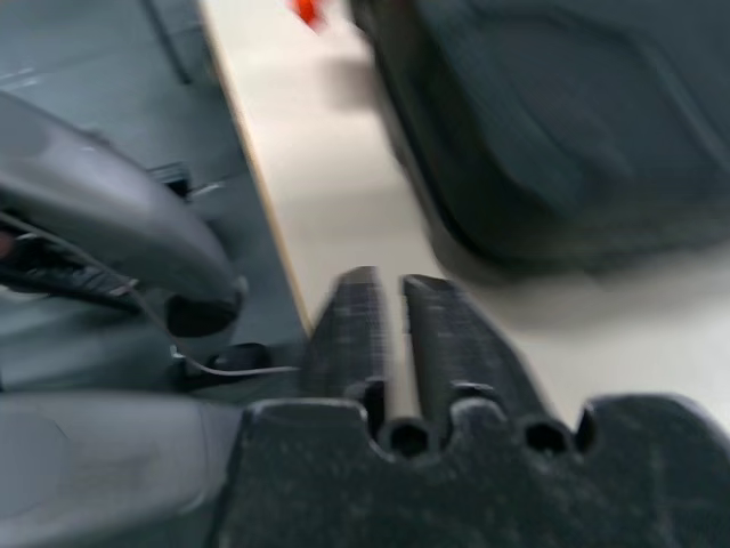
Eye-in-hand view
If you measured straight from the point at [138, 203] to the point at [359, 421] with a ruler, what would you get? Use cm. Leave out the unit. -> 43.5
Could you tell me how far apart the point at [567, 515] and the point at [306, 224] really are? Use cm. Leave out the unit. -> 13.5
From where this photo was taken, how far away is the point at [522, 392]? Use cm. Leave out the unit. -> 7.0
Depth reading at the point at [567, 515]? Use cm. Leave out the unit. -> 5.0
